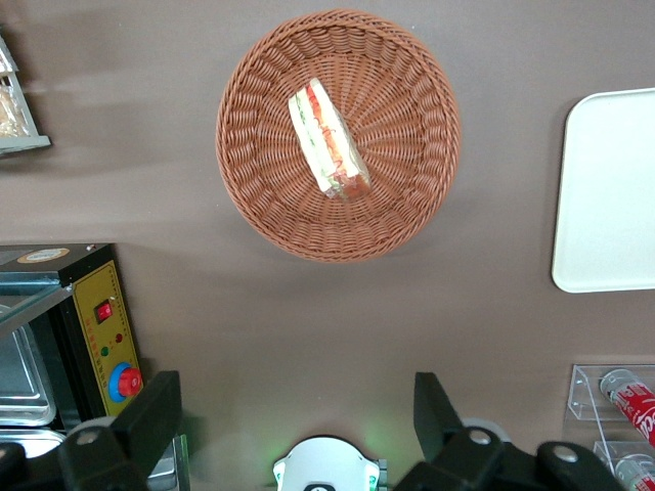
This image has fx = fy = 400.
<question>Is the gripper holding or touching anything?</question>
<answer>No, the gripper's black jaws are open with nothing between them.</answer>
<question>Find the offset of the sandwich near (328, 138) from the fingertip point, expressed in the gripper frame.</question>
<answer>Right: 11 mm, up: 128 mm, forward: 295 mm.</answer>
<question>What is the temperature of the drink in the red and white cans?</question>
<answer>I can't tell how warm or cold the drink is from a photo.</answer>
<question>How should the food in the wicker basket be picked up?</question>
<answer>Grip it gently by its sides so that it doesn't get squashed.</answer>
